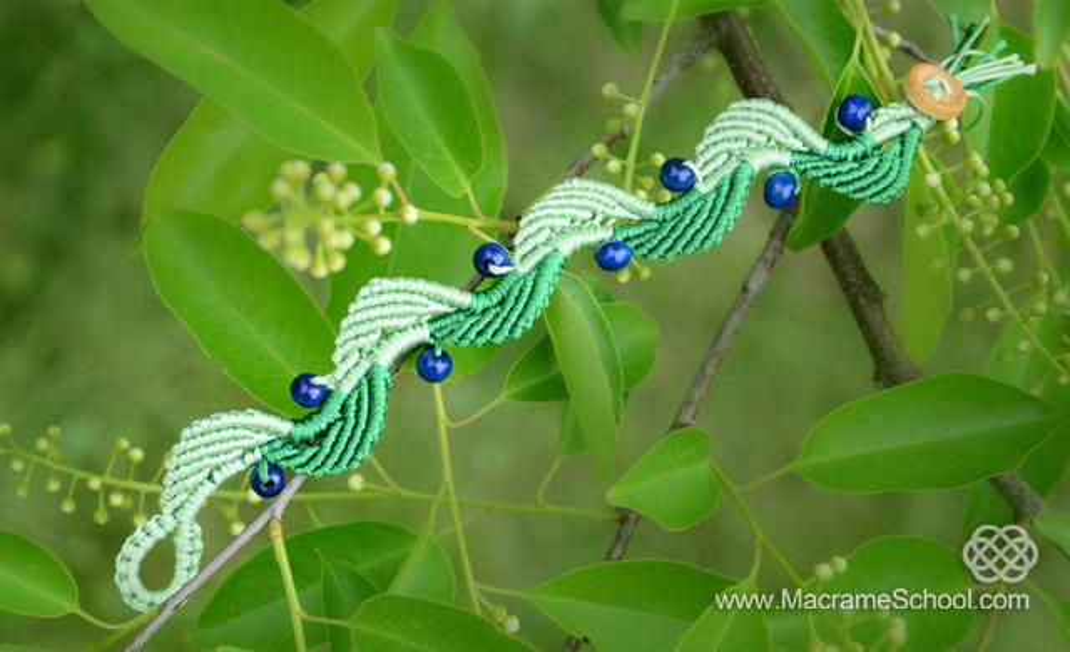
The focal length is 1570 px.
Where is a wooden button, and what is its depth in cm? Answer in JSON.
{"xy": [935, 97], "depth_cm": 29.5}
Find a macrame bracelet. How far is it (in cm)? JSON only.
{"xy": [537, 281], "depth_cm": 27.6}
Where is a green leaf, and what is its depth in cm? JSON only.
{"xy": [925, 437], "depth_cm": 28.7}
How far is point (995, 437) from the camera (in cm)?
28.2
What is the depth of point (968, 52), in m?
0.30
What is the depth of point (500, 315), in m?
0.28
